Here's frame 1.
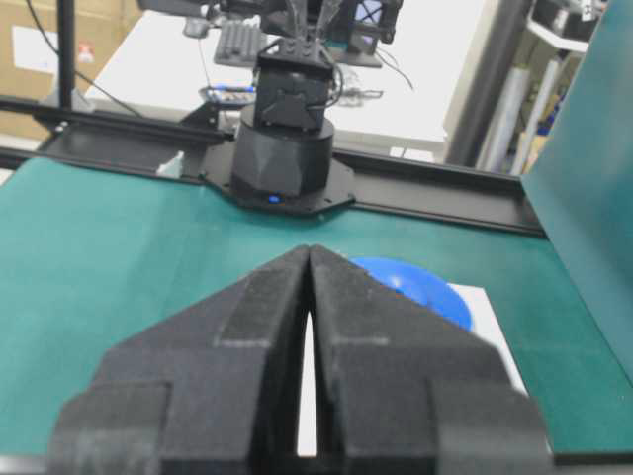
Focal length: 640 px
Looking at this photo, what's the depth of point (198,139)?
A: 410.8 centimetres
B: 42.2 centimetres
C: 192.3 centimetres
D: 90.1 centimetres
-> D
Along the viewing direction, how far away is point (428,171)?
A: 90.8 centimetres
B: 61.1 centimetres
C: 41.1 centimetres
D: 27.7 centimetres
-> A
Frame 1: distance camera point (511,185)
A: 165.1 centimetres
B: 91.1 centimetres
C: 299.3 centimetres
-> B
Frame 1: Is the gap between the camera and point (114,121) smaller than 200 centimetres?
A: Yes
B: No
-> A
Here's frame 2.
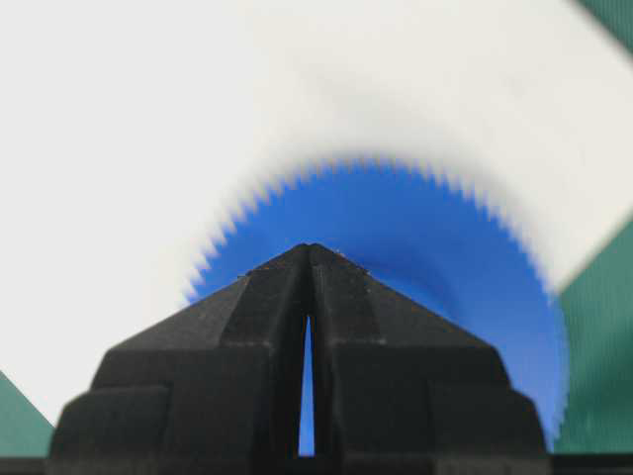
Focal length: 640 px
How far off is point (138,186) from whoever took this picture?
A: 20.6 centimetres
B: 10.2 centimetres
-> A
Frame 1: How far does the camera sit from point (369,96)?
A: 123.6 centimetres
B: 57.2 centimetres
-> A
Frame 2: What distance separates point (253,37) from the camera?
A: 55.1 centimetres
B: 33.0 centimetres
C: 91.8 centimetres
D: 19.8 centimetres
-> D
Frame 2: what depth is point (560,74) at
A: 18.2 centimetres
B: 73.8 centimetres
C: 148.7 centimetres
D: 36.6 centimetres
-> A
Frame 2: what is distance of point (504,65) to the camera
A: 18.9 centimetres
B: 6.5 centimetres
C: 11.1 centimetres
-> A
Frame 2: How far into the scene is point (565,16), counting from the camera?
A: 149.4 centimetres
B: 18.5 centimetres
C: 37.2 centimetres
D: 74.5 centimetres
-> B
